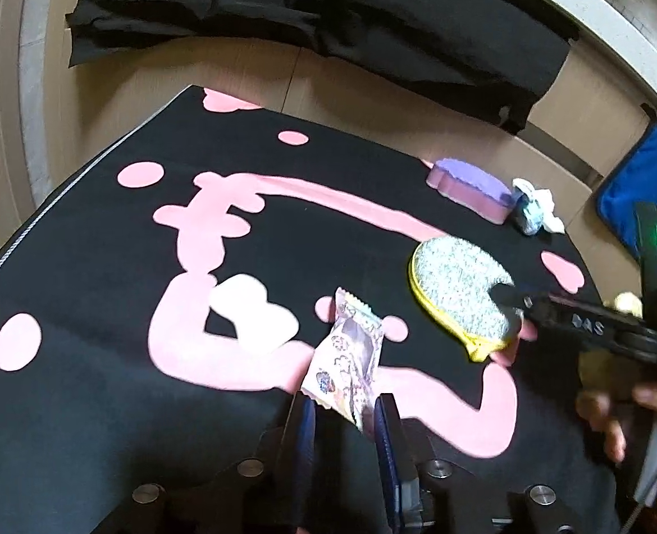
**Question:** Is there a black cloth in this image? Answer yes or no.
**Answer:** Yes.

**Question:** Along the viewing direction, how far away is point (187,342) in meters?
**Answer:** 0.175 meters.

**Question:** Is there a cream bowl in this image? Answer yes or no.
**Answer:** No.

